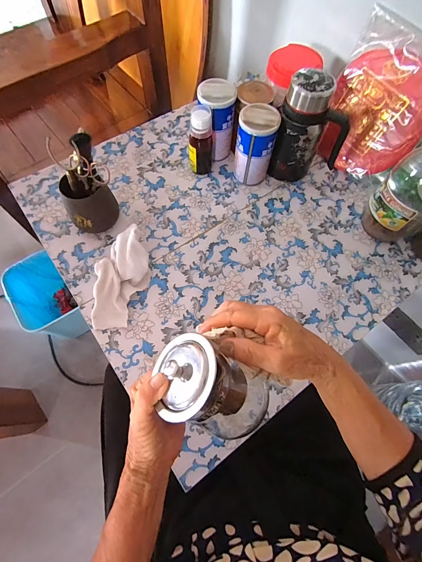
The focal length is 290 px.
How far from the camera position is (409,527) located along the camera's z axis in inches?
10.43

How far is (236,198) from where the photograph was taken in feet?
1.763

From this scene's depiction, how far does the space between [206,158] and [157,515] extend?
523mm

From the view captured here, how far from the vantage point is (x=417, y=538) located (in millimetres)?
258

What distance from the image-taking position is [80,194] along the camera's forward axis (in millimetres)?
432

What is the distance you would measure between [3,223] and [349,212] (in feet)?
3.864

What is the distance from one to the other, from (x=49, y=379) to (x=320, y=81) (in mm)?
1025

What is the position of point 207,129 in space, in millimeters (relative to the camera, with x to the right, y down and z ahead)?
(-6, -253, 478)

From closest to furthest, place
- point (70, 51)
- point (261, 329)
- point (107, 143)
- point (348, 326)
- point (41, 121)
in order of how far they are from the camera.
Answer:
point (261, 329) < point (348, 326) < point (107, 143) < point (70, 51) < point (41, 121)

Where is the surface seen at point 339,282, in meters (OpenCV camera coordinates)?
(0.214, 0.002, 0.477)

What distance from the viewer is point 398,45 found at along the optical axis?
0.430 meters

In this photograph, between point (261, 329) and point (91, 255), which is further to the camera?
point (91, 255)

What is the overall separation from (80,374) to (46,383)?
0.102 metres

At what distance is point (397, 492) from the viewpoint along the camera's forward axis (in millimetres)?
274

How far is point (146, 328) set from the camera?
434 mm

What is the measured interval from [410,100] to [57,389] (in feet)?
3.616

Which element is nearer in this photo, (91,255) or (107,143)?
(91,255)

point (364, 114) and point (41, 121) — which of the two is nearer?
point (364, 114)

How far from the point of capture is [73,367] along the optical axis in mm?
924

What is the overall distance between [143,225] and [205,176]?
160mm

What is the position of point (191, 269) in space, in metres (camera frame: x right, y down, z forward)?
(-0.032, -0.019, 0.477)

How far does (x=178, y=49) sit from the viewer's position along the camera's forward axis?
778 mm

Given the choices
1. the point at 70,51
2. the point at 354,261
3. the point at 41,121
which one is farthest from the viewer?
the point at 41,121
